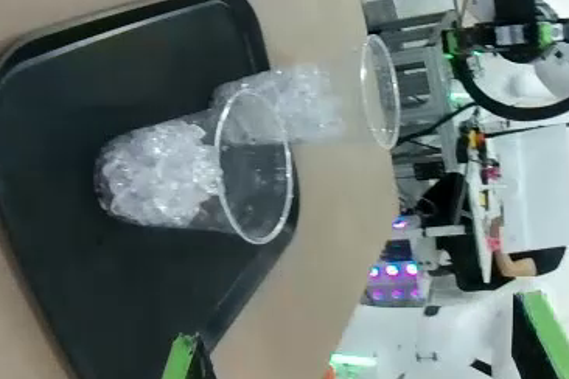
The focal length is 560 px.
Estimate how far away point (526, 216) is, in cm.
263.3
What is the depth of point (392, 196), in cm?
100.1
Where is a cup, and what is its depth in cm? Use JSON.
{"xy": [198, 170], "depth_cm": 30.0}
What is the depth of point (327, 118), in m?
0.423
